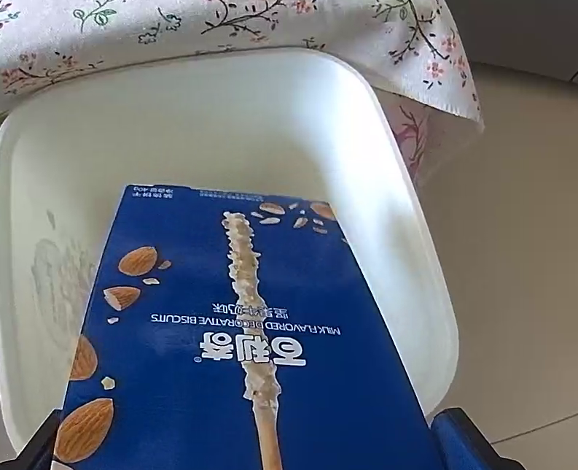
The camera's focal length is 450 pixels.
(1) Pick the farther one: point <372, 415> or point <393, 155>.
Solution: Point <393, 155>
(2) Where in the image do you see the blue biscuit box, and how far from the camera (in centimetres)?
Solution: <248, 396>, 9.8 cm
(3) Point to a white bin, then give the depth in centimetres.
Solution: <22, 155>, 22.7 cm
